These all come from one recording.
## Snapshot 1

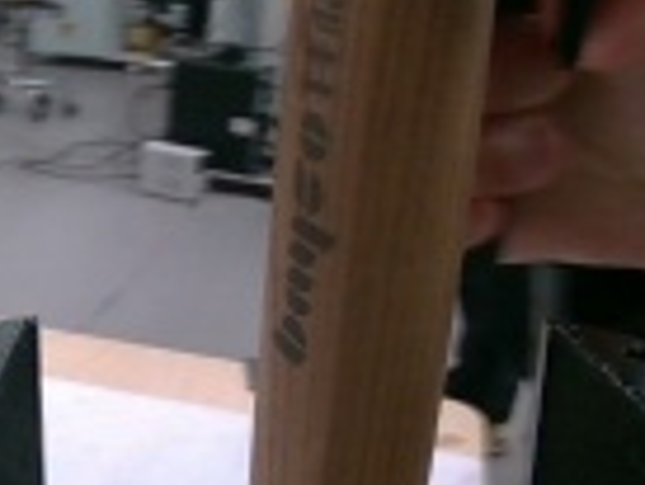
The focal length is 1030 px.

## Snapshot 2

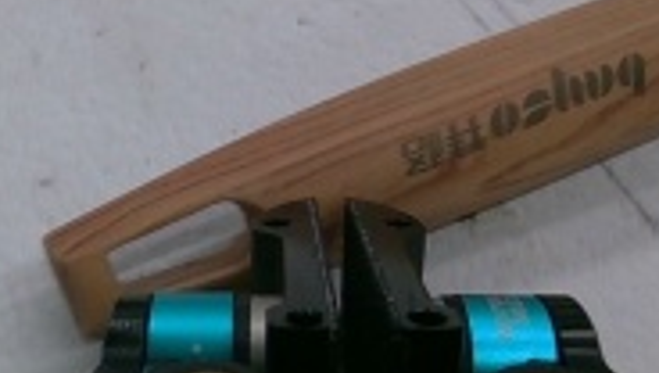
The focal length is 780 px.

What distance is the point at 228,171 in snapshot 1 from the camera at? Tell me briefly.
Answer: Looks like 3270 mm.
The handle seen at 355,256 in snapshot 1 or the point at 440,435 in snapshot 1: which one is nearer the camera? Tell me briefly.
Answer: The handle seen at 355,256 in snapshot 1.
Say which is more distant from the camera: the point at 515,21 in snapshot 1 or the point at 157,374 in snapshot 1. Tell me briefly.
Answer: That's the point at 157,374 in snapshot 1.
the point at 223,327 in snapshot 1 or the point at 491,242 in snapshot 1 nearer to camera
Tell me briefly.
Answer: The point at 491,242 in snapshot 1, it seems.
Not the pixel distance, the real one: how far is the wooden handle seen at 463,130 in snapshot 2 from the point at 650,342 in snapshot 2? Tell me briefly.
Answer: 42 mm
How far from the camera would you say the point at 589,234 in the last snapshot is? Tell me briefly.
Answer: 126 mm or so.
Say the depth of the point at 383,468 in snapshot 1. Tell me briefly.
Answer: The camera is 88 mm from the point at 383,468 in snapshot 1.
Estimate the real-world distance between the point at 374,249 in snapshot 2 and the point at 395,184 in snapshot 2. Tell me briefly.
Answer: Just about 17 mm.
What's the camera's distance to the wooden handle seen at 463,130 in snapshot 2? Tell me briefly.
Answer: 109 mm or so.
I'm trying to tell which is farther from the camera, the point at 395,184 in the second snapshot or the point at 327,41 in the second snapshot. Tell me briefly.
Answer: My answer is the point at 327,41 in the second snapshot.
